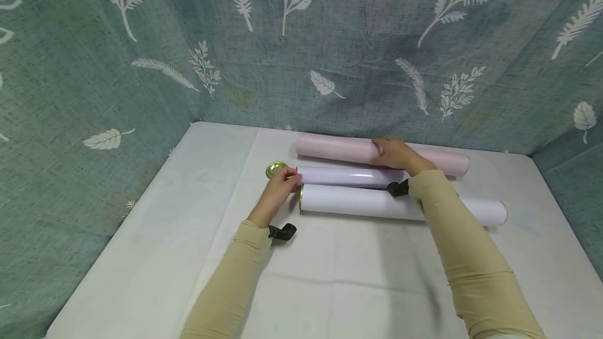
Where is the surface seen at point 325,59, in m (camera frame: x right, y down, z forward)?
(0.030, -0.278, 0.523)

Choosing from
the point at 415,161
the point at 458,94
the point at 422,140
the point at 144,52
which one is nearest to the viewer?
the point at 415,161

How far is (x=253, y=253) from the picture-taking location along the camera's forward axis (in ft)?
1.324

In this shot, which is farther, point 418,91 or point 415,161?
point 418,91

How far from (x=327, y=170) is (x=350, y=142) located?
10.2 cm

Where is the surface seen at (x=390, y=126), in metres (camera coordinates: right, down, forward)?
(0.216, -0.130, 0.636)

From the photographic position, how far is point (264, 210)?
436 mm

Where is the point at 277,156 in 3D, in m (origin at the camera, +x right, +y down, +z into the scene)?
(-0.097, -0.037, 0.626)

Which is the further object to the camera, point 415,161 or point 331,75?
point 331,75

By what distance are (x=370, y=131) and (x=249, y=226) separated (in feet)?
1.428

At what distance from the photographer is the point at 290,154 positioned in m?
0.634

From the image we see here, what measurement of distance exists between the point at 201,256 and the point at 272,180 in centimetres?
22.4

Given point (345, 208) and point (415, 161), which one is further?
point (345, 208)

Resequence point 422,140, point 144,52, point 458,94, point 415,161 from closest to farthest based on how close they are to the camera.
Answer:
point 415,161 < point 144,52 < point 458,94 < point 422,140

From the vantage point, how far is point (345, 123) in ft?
2.132

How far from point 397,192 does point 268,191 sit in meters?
0.263

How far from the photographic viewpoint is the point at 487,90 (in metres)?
0.530

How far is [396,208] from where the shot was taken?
0.478m

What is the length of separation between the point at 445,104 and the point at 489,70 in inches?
4.35

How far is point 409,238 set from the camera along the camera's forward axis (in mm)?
499

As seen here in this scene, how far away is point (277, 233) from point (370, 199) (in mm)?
206

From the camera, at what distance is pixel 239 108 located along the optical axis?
0.659 meters

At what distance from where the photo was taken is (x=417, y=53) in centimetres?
49.5
